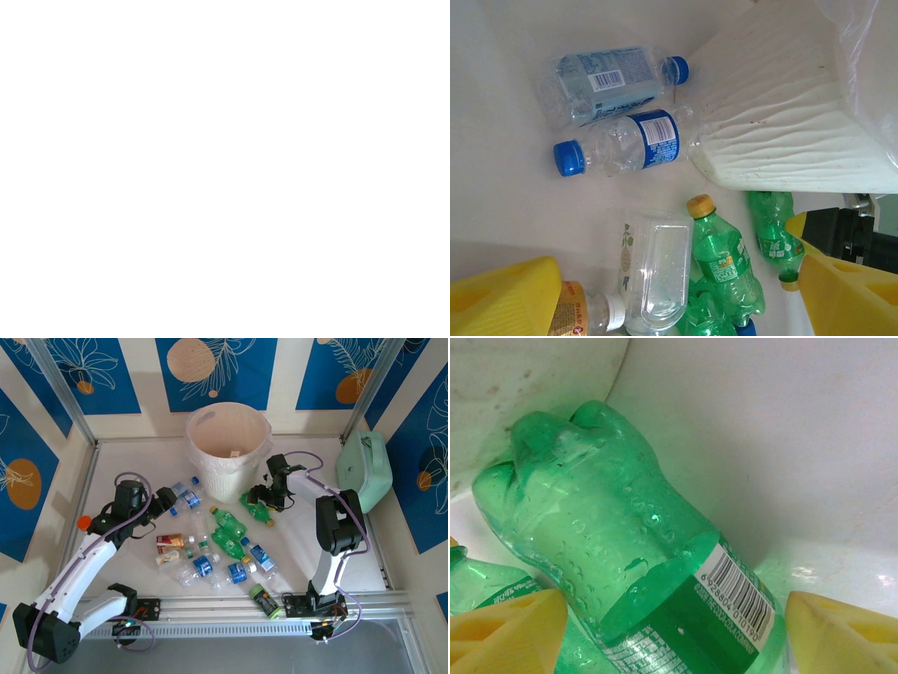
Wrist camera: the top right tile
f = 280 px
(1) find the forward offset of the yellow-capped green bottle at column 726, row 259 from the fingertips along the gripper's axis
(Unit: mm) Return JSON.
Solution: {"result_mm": 159}
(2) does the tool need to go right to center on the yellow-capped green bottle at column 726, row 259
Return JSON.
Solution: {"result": true}
